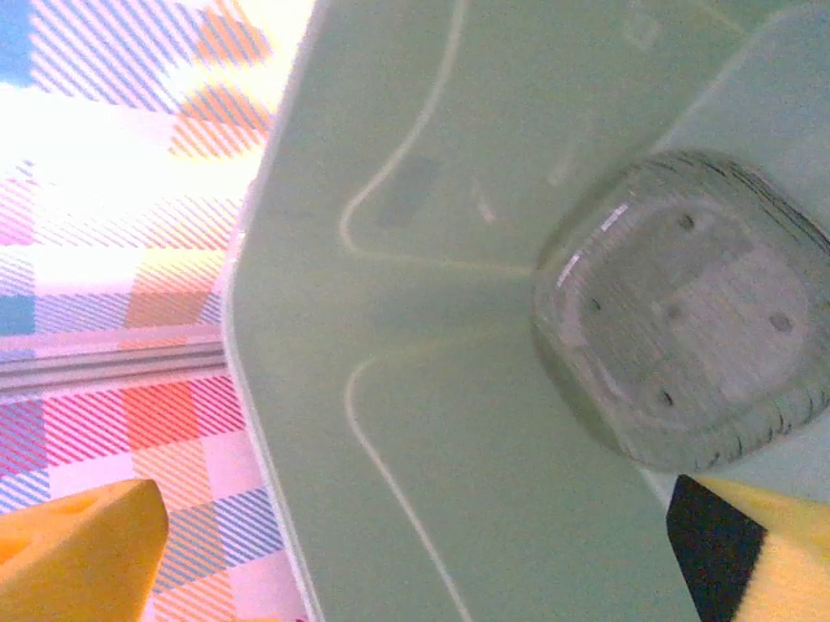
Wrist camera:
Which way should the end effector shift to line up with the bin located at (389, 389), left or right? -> I'd say left.
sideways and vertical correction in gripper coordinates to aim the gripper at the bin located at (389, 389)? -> Move 1.1 cm to the left and 6.9 cm down.
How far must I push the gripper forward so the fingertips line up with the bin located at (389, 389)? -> 13.6 cm in the pointing direction.
